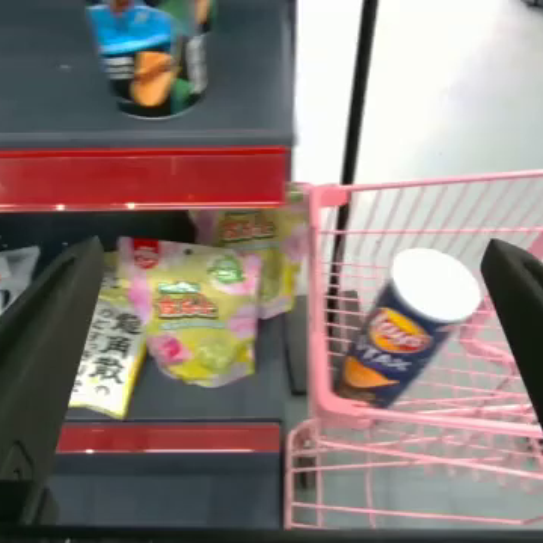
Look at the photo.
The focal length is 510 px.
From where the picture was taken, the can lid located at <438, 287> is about 40 centimetres away.
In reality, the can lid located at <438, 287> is 7 centimetres wide.
